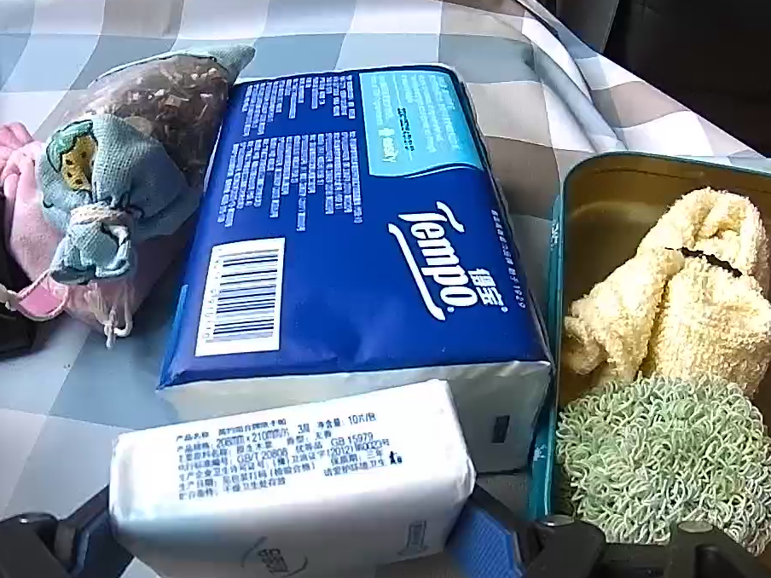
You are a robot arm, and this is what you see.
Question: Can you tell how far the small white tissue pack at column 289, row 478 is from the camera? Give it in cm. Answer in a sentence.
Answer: Looking through the camera, the small white tissue pack at column 289, row 478 is about 11.0 cm away.

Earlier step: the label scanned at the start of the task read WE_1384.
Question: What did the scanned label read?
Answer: WE_1384

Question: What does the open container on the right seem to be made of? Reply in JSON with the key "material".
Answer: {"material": "metal"}

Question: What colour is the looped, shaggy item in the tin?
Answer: It is mostly pale green.

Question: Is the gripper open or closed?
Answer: The gripper is partly open, with its jaws on either side of a small white pack.

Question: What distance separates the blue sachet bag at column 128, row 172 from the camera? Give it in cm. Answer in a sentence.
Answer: The distance from the camera to the blue sachet bag at column 128, row 172 is 19.5 cm.

